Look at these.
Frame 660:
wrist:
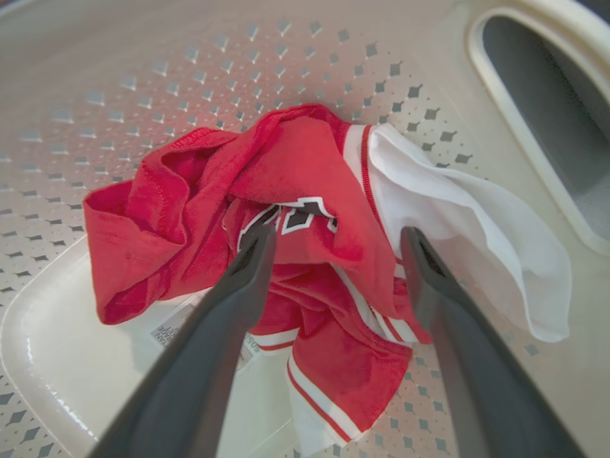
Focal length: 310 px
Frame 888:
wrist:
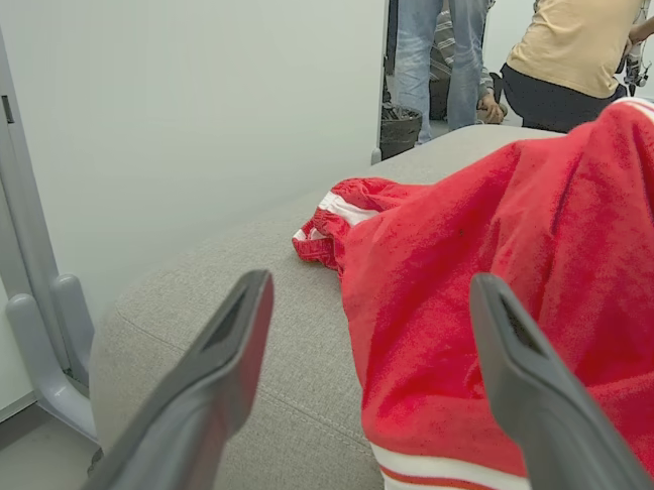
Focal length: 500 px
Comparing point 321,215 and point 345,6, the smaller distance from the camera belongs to point 321,215.
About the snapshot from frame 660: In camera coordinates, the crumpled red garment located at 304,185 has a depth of 0.14 m.
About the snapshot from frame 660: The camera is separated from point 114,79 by 0.10 m.
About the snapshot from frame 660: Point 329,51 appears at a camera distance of 0.13 m.
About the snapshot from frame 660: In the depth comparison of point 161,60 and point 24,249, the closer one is point 161,60.
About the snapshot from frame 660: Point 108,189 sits 0.15 m from the camera.
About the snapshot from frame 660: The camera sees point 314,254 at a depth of 0.13 m.
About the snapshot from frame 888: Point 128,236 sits 0.82 m from the camera.
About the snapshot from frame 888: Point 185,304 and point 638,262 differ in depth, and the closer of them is point 638,262.
